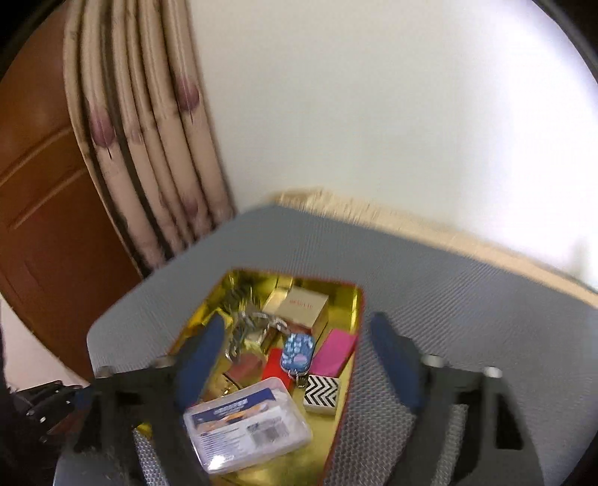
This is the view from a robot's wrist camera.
Q1. Need the closer of the gold tray and the red block near (274, 368) to the camera.
A1. the red block

Q2. In the real world, how wide is the blue pouch (cm)?
A2. 3.0 cm

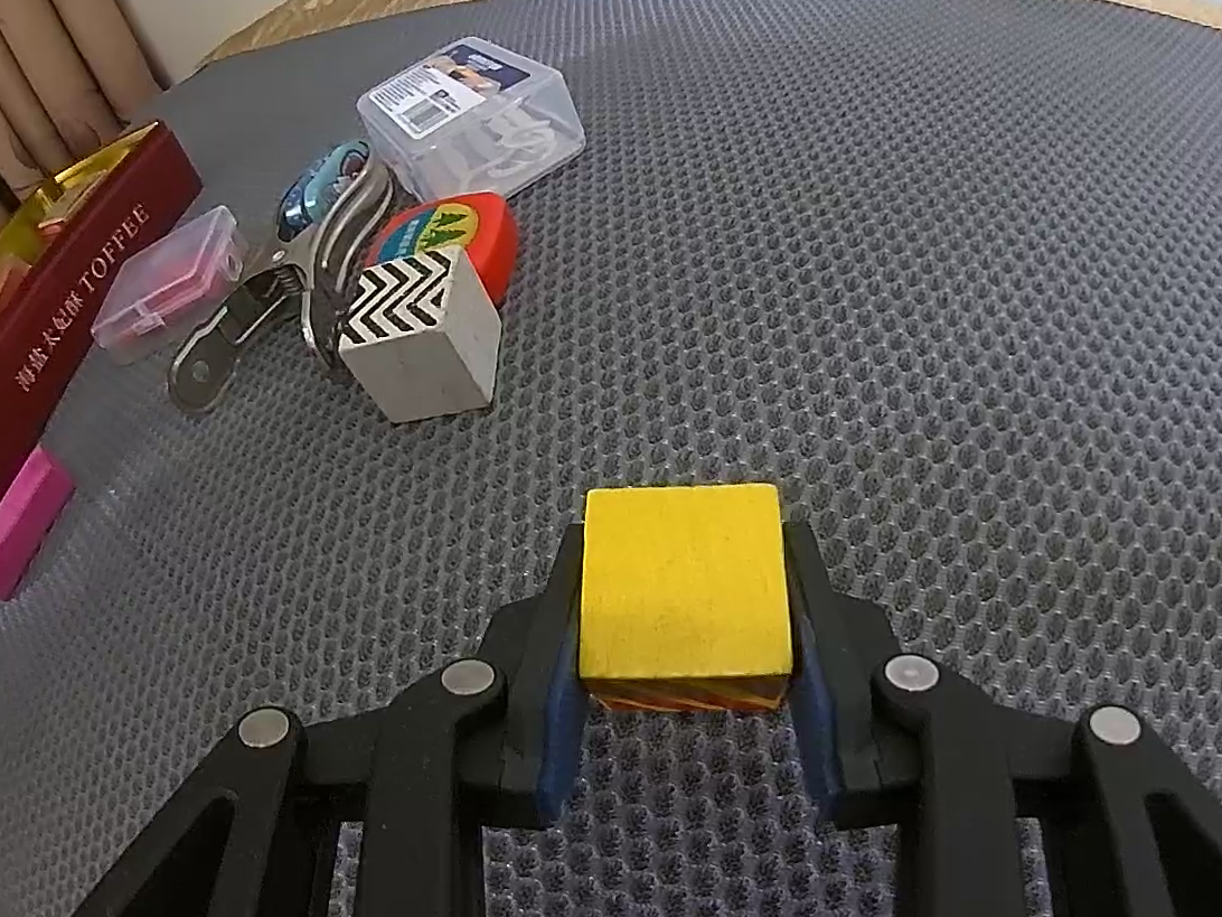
Q3. Need the closer of the grey mat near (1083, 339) and the yellow block to the camera.
A3. the yellow block

Q4. In the real world, how wide is the yellow block (cm)?
A4. 3.0 cm

